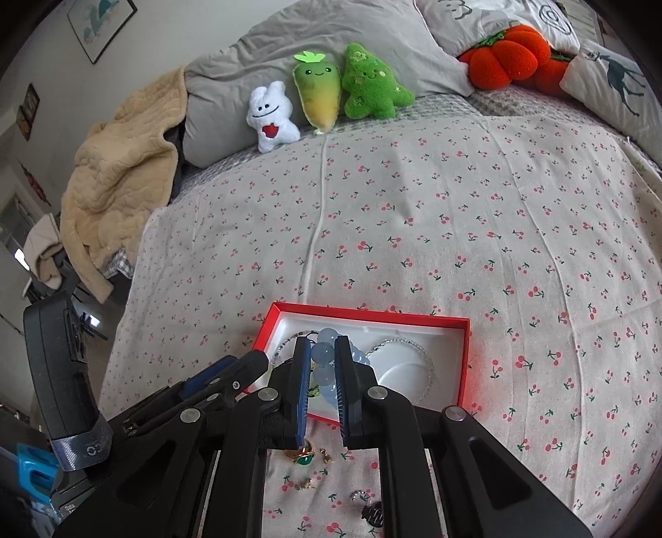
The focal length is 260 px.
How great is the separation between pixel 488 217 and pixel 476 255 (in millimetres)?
74

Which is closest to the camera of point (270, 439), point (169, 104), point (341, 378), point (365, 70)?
point (270, 439)

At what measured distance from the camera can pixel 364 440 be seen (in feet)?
0.214

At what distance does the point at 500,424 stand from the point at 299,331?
20.5 centimetres

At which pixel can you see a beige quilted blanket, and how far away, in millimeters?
[120, 174], 662 millimeters

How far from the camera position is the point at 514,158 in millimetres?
274

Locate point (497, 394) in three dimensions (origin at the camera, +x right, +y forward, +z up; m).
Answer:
(0.147, 0.164, -0.096)

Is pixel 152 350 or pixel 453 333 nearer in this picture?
pixel 453 333

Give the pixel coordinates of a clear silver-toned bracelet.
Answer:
[418,358]

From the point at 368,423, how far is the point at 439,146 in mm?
399

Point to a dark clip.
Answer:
(372,515)

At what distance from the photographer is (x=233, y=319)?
0.319 meters

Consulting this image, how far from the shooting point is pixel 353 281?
289 mm

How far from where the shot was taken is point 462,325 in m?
0.172

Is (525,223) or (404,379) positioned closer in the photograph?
(404,379)

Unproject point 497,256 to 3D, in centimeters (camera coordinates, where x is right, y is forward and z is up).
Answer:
(18.6, 22.8, 2.6)

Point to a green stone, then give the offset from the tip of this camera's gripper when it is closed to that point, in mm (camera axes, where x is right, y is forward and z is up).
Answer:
(305, 458), offset (-18, 60, -125)

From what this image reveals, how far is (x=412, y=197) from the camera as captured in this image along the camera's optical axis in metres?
0.316

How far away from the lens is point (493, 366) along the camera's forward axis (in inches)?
7.09

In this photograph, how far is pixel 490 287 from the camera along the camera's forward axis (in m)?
0.221

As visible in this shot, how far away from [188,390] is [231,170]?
0.495 meters

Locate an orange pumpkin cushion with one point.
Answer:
[505, 56]
